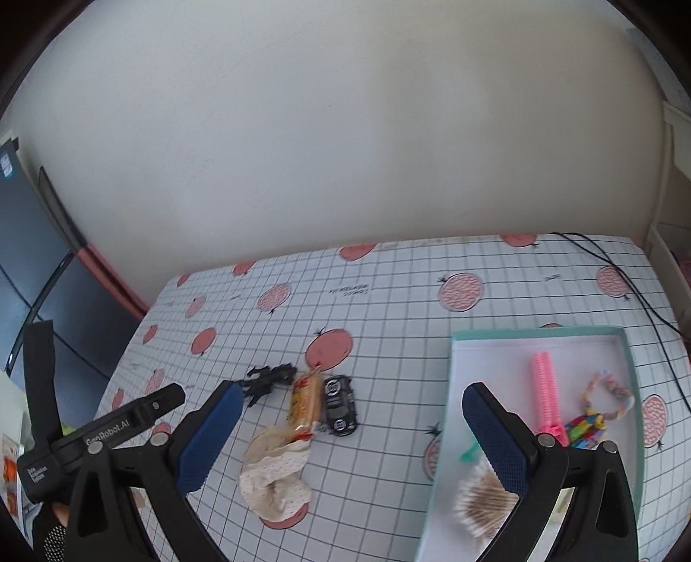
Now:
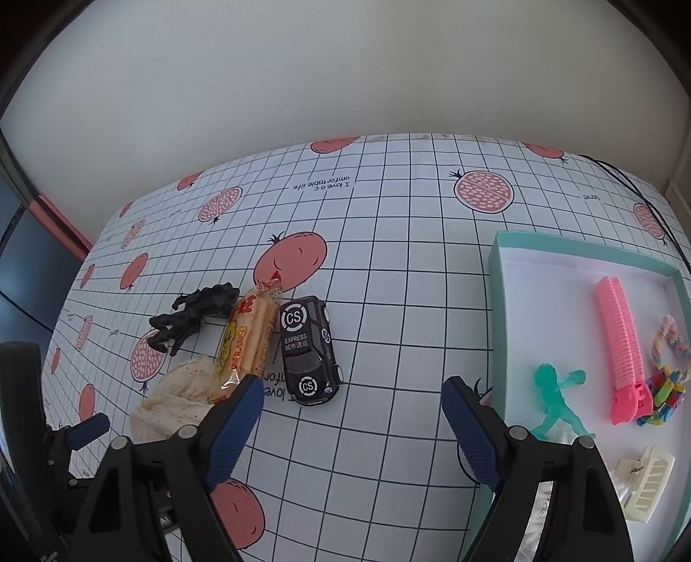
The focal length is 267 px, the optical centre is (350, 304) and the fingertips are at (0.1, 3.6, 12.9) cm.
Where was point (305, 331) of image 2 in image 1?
[339, 395]
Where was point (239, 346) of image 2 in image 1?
[304, 406]
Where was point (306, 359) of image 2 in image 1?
[339, 410]
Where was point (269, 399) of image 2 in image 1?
[316, 433]
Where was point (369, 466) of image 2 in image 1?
[372, 470]
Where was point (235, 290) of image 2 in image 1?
[294, 368]
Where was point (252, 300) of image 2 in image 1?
[308, 378]
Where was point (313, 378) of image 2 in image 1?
[343, 420]
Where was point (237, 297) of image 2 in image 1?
[295, 372]
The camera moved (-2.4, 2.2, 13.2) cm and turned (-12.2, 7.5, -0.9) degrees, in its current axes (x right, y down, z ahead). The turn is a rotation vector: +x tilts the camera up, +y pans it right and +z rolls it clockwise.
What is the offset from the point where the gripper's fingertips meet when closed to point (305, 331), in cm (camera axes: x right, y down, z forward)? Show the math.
In image 1: (339, 395)
Lens distortion: small
Corrected for the turn = (339, 395) rotated by (12.2, -7.5, 0.9) degrees = (304, 335)
Disparity in y = 335 - 331 = 4 px, too small to triangulate
Depth by eye ~ 15.8 cm
Right of the camera = (x - centre x) * depth / focal length = (305 - 350) * 15.8 / 267 = -2.7 cm
Down from the camera = (y - centre y) * depth / focal length = (331 - 304) * 15.8 / 267 = 1.6 cm
Offset = (right, down, depth) - fingertips = (-2.7, 1.6, 15.8) - (0.1, 3.6, 12.9) = (-2.8, -2.0, 2.9) cm
If I closed now, would that point be between the fingertips? no
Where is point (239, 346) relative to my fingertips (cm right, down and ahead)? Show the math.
In image 1: (304, 406)
Lens distortion: too large to triangulate
Depth by eye ~ 15.5 cm
Right of the camera ~ -6.9 cm
Down from the camera ~ 2.6 cm
Offset = (right, down, depth) - fingertips = (-6.9, 2.6, 15.5) - (0.1, 3.6, 12.9) = (-7.0, -1.0, 2.6) cm
If I closed now, would that point be between the fingertips? no
